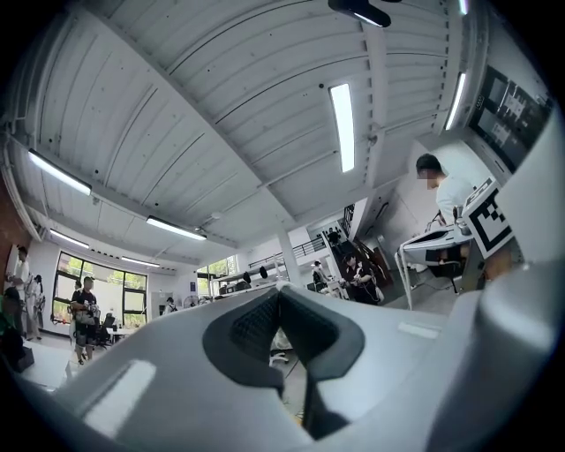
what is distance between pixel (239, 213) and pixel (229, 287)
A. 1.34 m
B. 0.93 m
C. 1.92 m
C
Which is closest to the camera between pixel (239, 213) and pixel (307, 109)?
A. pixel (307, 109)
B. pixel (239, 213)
A
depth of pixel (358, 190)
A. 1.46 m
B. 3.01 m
B
